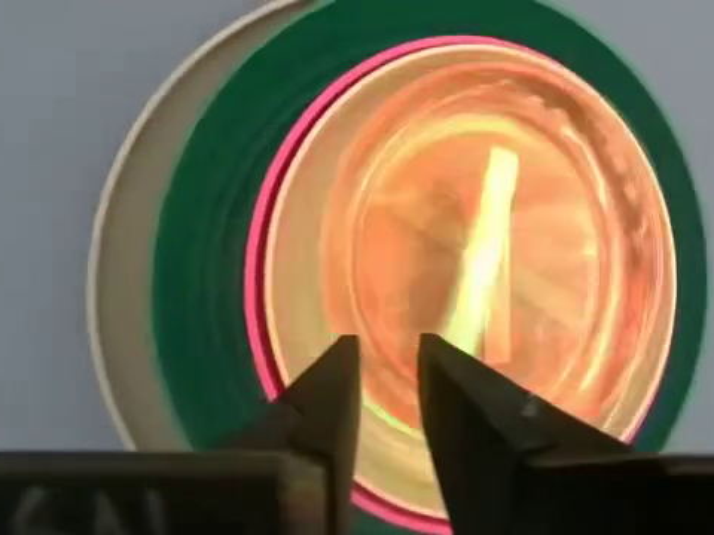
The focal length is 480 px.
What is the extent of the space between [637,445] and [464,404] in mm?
202

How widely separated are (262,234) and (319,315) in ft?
0.12

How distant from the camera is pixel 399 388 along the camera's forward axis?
18.3cm

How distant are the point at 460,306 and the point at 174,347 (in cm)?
11.3

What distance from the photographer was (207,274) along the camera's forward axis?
18.2 centimetres

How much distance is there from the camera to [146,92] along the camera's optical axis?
0.675 ft

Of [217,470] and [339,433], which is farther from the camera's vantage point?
[339,433]

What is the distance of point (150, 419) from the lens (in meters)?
0.20

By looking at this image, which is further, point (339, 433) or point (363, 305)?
point (363, 305)

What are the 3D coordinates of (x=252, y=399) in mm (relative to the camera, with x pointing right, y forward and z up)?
(-41, 185, -51)

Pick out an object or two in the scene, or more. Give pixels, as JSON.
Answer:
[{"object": "clear green-striped plate", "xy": [494, 260]}]

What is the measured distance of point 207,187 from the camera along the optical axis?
18.5cm

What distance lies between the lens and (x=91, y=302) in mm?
200

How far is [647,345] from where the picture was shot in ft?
0.72

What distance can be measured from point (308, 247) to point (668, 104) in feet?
0.74

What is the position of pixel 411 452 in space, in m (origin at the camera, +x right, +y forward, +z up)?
(0.020, 0.181, -0.070)

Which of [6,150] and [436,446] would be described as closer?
[436,446]

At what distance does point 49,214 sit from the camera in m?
0.20
